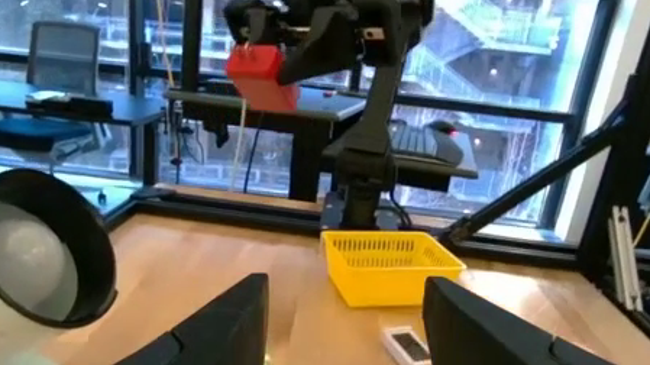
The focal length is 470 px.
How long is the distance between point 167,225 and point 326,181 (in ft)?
1.630

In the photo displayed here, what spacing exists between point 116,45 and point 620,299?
359.1 cm

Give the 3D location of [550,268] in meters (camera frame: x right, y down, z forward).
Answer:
(0.350, 0.135, 0.737)

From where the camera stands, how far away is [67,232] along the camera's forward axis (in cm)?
33.7

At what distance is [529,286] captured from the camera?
66.5 centimetres

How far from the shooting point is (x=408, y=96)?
11.364ft

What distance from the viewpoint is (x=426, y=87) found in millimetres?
3436

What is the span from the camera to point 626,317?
24.22 inches

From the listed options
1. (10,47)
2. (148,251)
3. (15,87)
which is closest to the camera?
(148,251)

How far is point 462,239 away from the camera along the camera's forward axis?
0.736m

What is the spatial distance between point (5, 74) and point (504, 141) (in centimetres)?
375.4

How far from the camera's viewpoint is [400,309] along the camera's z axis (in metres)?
0.554

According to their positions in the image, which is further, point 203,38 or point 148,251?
point 203,38

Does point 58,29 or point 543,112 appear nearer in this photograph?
point 58,29

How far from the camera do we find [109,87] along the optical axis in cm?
349.3

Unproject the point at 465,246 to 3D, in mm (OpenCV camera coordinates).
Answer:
(218, 101, 737)

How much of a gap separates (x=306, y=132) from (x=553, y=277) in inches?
24.30

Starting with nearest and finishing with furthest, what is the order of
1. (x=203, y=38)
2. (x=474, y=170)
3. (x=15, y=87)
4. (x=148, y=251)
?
(x=148, y=251) < (x=474, y=170) < (x=203, y=38) < (x=15, y=87)

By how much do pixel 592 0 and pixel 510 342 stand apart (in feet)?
12.725

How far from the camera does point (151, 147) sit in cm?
234.9

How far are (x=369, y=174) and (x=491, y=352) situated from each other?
0.636 m

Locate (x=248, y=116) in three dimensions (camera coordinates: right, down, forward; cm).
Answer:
(-18.7, -15.8, 113.8)
